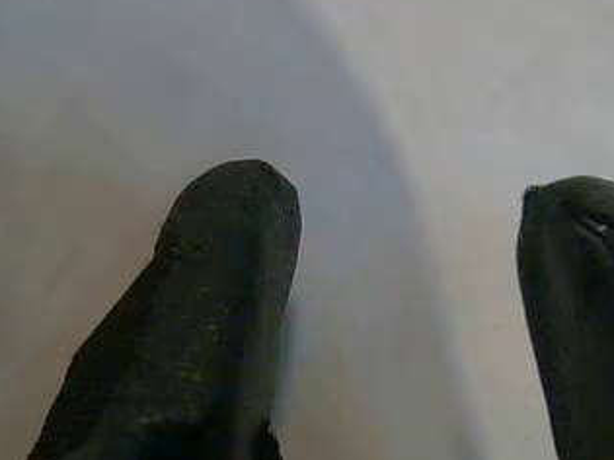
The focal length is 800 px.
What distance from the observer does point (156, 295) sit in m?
0.073

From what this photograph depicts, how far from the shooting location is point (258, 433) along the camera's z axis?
7.1 centimetres

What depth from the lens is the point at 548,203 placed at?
0.091m

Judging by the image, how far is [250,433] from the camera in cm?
6.9

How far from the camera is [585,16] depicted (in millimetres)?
528

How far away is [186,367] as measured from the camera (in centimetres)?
6.5

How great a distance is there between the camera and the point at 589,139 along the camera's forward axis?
434mm

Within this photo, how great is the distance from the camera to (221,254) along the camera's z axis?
7.7 centimetres
